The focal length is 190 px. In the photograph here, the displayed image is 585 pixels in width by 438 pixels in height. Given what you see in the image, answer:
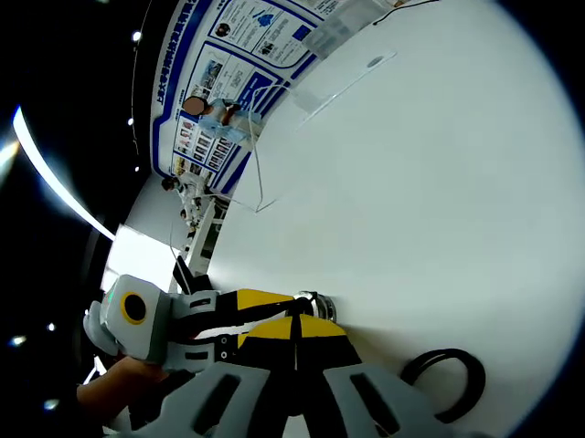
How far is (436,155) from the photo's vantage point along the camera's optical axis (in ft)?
0.353

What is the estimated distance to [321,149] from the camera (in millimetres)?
268

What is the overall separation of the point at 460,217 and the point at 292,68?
7.312 feet

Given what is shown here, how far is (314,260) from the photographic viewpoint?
18.1 cm

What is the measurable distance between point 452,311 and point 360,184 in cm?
13.2

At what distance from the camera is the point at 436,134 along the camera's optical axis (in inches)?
4.36

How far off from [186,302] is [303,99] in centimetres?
40.6

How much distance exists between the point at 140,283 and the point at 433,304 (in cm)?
22.0

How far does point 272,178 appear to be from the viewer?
0.406m

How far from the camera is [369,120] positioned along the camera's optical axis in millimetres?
194

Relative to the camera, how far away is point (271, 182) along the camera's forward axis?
40.2cm

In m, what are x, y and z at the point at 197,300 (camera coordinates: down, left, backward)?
(0.070, 0.092, -0.155)

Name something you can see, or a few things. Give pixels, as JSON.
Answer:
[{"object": "loose rubber ring", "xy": [447, 375]}]

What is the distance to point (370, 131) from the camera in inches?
7.28

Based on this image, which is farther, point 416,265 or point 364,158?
point 364,158

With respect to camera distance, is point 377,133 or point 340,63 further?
point 340,63

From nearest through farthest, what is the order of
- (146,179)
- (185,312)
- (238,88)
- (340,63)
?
1. (185,312)
2. (340,63)
3. (238,88)
4. (146,179)

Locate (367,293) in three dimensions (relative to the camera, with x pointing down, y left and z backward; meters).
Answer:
(0.046, -0.048, -0.119)
